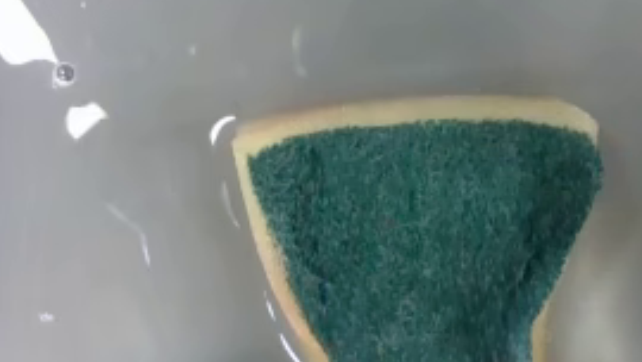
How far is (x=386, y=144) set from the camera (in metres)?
0.112

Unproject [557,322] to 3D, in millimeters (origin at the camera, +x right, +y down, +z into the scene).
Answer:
(43, 26, 137)

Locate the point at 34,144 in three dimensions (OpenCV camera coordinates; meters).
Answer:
(-0.046, -0.006, 0.136)

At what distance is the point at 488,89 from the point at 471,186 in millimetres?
28

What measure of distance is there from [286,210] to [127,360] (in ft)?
0.151

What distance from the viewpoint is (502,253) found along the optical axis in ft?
0.364

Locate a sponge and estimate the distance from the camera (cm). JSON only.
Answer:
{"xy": [431, 310], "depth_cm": 11.3}

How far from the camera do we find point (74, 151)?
0.445 feet

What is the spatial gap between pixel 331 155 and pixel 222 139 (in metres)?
0.028

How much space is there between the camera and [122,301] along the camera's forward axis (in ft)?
0.456

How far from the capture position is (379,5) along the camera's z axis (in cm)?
13.1

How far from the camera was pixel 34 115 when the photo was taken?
135 mm

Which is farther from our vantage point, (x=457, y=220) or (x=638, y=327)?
(x=638, y=327)

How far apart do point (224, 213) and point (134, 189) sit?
0.050ft

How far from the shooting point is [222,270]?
138 mm

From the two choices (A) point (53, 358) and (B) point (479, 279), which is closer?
(B) point (479, 279)

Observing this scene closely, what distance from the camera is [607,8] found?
129 millimetres
